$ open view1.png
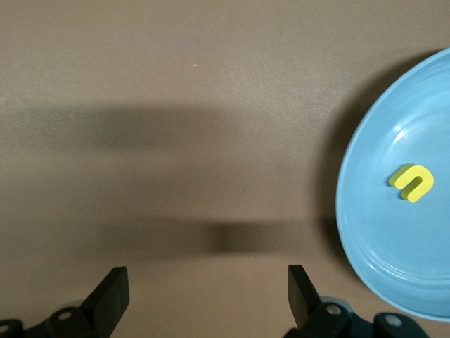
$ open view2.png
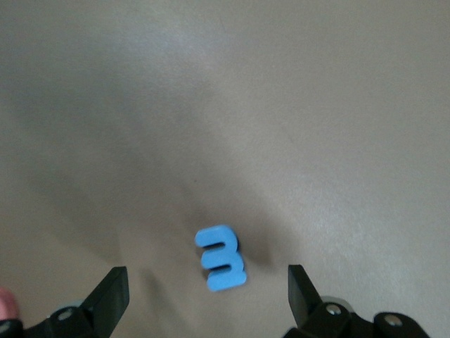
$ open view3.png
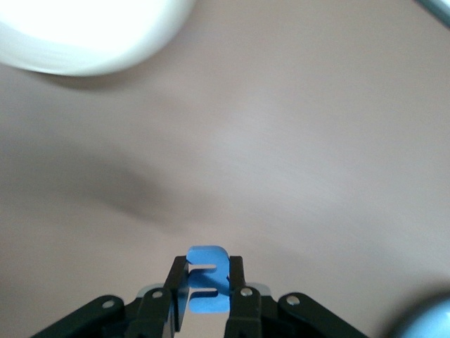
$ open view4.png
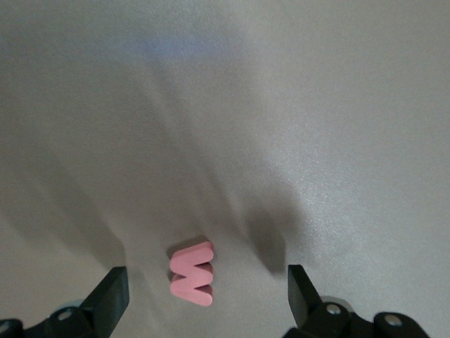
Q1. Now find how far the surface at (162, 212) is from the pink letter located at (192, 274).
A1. roughly 38 mm

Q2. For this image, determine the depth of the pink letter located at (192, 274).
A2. roughly 149 mm

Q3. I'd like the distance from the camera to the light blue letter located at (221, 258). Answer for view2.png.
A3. roughly 163 mm

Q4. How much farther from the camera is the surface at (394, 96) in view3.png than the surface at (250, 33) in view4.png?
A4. 143 mm

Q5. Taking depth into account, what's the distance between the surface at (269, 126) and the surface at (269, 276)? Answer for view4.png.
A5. roughly 86 mm

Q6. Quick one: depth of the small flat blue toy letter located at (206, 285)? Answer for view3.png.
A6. roughly 149 mm

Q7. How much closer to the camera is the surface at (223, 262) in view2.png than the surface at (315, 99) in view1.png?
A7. 26 mm

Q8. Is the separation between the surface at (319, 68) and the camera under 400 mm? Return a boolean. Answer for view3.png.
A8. true

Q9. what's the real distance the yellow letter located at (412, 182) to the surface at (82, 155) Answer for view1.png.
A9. roughly 240 mm

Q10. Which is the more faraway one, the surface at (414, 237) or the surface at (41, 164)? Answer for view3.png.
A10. the surface at (414, 237)

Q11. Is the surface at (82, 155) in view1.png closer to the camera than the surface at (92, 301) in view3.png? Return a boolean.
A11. false

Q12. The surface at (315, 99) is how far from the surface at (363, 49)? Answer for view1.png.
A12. roughly 46 mm

